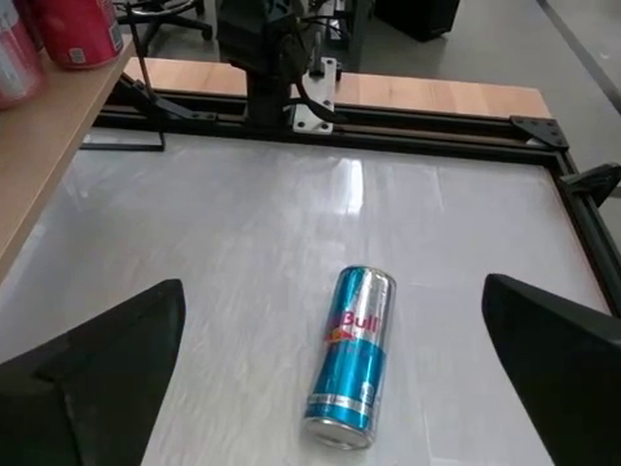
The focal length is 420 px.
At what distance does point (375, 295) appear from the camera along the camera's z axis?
1.121 feet

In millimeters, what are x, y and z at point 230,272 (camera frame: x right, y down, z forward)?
(-79, 39, 409)

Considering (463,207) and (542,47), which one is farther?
(542,47)

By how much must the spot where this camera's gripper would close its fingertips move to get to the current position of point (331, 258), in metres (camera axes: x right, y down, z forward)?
(0.015, 0.007, 0.317)

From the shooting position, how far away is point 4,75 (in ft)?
0.958

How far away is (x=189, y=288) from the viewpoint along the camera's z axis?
39.4 cm

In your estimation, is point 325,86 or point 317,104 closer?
point 317,104

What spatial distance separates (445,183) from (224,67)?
38.4cm

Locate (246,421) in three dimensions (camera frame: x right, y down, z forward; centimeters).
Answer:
(-5.0, 14.5, 32.1)

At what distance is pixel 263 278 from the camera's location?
1.331 ft

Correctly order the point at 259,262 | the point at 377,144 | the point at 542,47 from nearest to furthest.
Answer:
the point at 259,262 < the point at 377,144 < the point at 542,47

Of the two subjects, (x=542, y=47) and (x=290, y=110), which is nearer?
(x=290, y=110)

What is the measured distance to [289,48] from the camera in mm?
446

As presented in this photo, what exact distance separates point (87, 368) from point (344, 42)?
81.98 inches

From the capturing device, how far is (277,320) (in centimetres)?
37.9

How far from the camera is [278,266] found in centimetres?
41.7

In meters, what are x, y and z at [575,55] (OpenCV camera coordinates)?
(1.524, -1.027, 2.461)

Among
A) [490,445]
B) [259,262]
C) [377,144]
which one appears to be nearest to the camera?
[490,445]

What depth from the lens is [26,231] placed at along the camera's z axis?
0.823 ft

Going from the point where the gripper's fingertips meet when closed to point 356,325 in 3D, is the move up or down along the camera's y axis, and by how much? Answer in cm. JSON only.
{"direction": "down", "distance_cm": 5.2}

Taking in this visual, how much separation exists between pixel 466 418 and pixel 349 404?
0.111 meters

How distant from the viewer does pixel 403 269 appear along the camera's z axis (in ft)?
1.384

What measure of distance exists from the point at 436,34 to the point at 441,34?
0.230 feet

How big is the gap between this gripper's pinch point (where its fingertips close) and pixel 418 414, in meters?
0.267

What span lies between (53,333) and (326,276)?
25.2 cm

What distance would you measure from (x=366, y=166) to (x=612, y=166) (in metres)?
0.269

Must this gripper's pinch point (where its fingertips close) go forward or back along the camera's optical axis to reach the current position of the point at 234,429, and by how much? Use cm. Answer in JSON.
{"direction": "forward", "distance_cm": 20.7}
